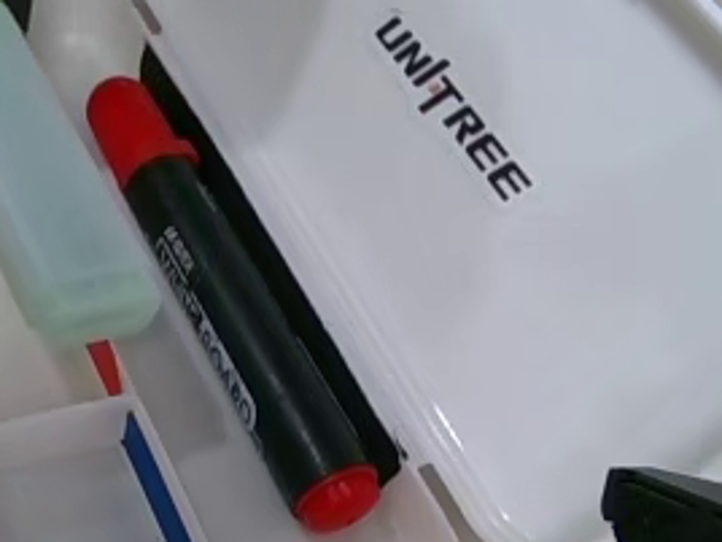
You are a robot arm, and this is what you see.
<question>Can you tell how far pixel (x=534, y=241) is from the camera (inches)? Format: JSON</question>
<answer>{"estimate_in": 8.4}</answer>
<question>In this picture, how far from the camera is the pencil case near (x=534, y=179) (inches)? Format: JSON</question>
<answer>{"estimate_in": 8.6}</answer>
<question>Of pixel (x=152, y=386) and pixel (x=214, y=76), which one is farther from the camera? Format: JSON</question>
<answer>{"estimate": "pixel (x=214, y=76)"}</answer>
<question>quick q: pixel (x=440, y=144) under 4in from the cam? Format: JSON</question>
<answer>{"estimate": false}</answer>
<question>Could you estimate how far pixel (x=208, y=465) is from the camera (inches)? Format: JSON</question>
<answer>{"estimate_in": 8.0}</answer>
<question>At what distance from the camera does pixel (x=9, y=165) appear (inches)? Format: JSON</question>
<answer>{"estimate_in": 7.6}</answer>
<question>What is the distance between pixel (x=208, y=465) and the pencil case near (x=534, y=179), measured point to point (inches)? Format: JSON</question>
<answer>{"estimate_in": 3.3}</answer>
